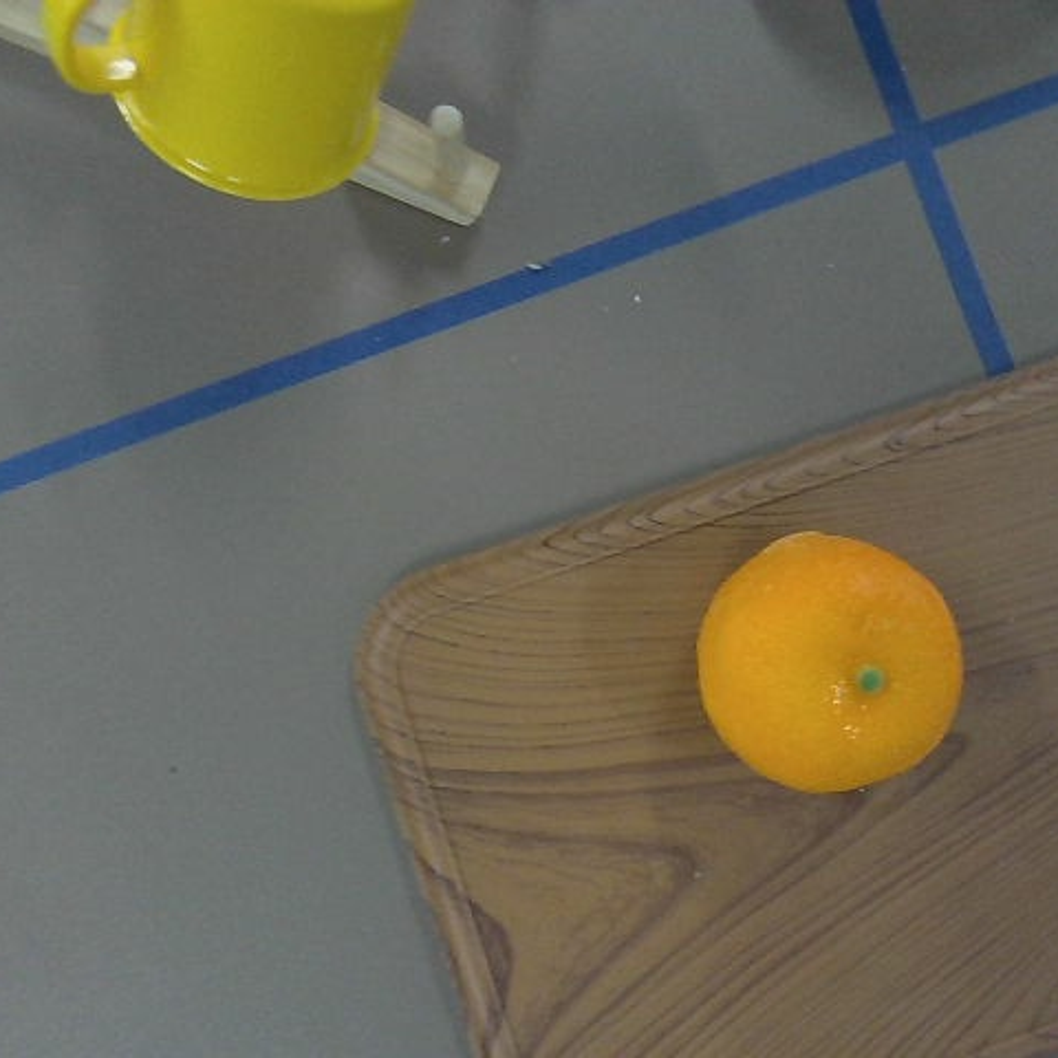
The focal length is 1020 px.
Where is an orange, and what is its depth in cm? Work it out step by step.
Position in the image: (825, 644)
Edges: (699, 661), (962, 661)
Span in pixels = 962 - 699 = 263 px
Real span: about 7.2 cm
Distance = focal length * real span / span in pixels = 1020 * 7.2 / 263 = 27.9 cm
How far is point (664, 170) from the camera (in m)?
0.346
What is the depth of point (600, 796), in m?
0.329
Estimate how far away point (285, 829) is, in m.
0.337
